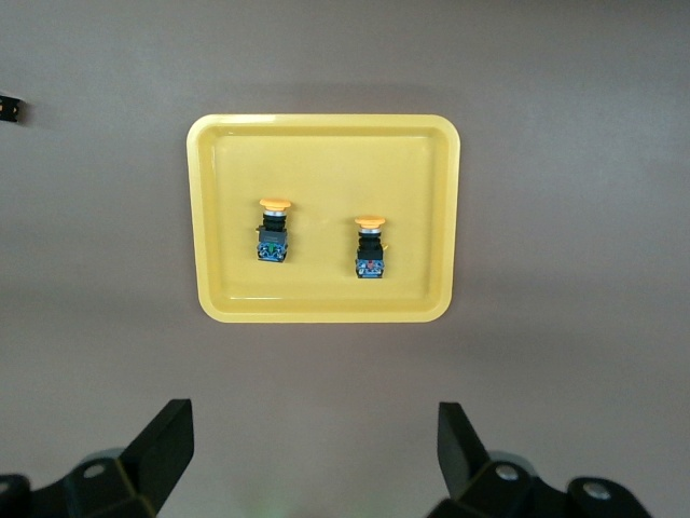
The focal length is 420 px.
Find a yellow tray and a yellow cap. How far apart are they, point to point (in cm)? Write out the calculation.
Yellow tray: pixel (343, 167), depth ≈ 54.0 cm
Yellow cap: pixel (272, 204), depth ≈ 52.7 cm
Offset across the image ≈ 10.2 cm
Depth offset = 54.0 - 52.7 = 1.3 cm
Distance = √(offset across the image² + depth offset²) = √(10.2² + 1.3²) = 10.3 cm
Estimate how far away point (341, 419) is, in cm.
61.6
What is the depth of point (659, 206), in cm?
55.3
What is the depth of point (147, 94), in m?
0.517
